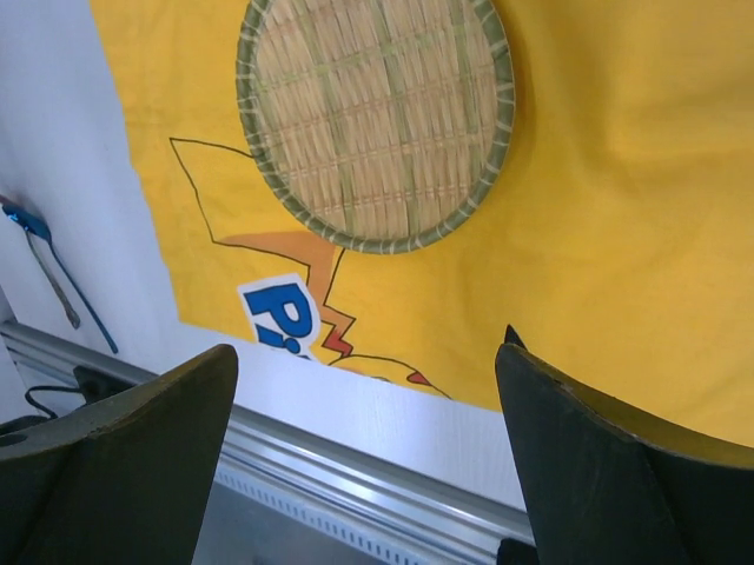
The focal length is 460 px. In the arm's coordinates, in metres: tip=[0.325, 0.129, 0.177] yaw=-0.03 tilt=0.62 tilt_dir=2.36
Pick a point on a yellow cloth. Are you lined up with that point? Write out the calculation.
Yellow cloth: at (608, 244)
Spot straight below the gripper: (489, 217)
Offset right in the image ≈ 0.066 m
Offset up in the image ≈ -0.004 m
Image right, in the arm's axes = (cos(yaw), sin(yaw)) = (cos(-0.03), sin(-0.03)) = (1.000, -0.030)
Image up, in the arm's axes = (-sin(yaw), cos(yaw)) = (0.030, 1.000)
Move = offset right × image right + offset up × image up = 0.066 × (1.000, -0.030) + (-0.004) × (0.030, 1.000) = (0.066, -0.006) m
Goal = tip + move = (0.325, 0.129) + (0.066, -0.006) = (0.391, 0.123) m
Length of the move = √(0.066² + (-0.006)²) = 0.066 m
Lined up (within 0.02 m)? 0.066 ≥ 0.02, so no
